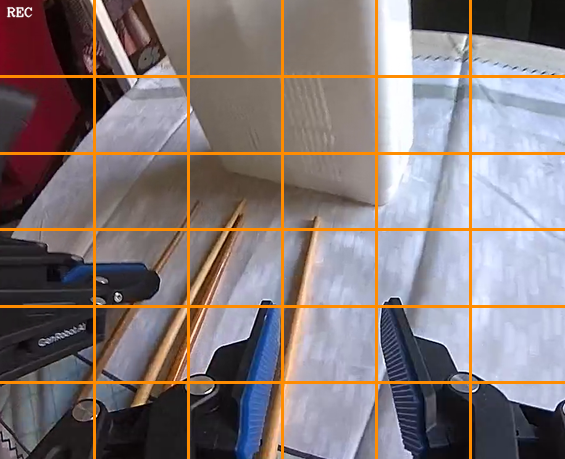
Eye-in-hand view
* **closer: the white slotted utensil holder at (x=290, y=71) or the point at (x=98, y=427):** point at (x=98, y=427)
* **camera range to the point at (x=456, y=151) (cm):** 24
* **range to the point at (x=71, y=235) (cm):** 30
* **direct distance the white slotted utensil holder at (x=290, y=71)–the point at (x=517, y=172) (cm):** 16
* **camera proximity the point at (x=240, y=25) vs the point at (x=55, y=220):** point at (x=240, y=25)
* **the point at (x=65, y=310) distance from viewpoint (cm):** 13
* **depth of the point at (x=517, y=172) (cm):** 22
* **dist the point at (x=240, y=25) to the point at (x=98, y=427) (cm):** 17
